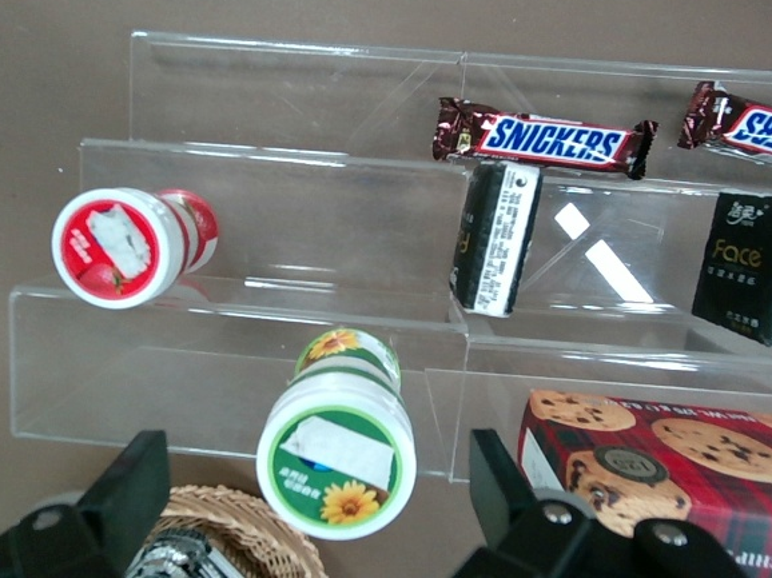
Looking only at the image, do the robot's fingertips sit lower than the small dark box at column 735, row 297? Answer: Yes.
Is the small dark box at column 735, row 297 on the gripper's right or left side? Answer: In the photo, the small dark box at column 735, row 297 is found to the right of the gripper.
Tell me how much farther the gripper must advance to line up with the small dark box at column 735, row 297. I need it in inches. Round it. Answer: Counting only the direction the gripper points, the small dark box at column 735, row 297 is ahead of the jaw tips by 5 in.
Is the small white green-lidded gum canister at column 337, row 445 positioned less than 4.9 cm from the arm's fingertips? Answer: yes
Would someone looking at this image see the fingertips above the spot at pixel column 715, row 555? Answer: Yes.
